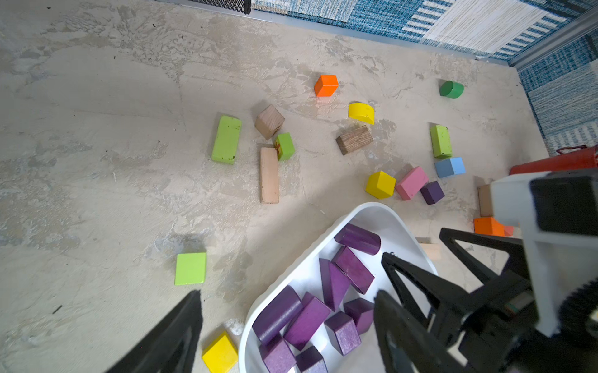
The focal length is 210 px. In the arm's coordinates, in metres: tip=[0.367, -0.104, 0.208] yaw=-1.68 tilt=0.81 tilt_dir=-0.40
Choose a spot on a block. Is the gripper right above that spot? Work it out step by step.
Block: at (285, 306)
Where the gripper would land: (247, 266)
Error right in the image ≈ 0.042 m
Error up in the image ≈ -0.039 m
Image right, in the arm's axes = (cos(yaw), sin(yaw)) = (cos(-1.68), sin(-1.68)) = (-0.109, -0.994)
Image up, in the arm's axes = (-sin(yaw), cos(yaw)) = (0.994, -0.109)
Move = error right × image right + error up × image up = 0.042 × (-0.109, -0.994) + (-0.039) × (0.994, -0.109) = (-0.043, -0.037) m
Goal = tip + move = (0.367, -0.104) + (-0.043, -0.037) = (0.324, -0.141) m
Distance to move = √((-0.043)² + (-0.037)²) = 0.057 m
Lined up (within 0.02 m)? 0.057 ≥ 0.02, so no
